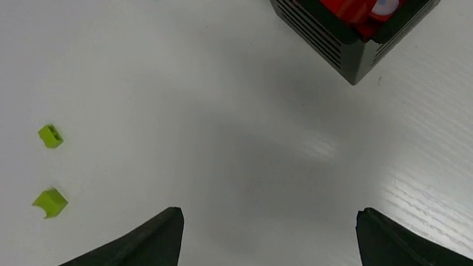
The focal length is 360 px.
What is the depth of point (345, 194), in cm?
24.3
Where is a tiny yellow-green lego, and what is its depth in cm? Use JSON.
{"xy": [50, 200], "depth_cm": 27.4}
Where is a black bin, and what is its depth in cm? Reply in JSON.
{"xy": [357, 58], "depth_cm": 16.6}
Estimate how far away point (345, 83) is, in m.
0.240
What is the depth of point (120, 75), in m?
0.269
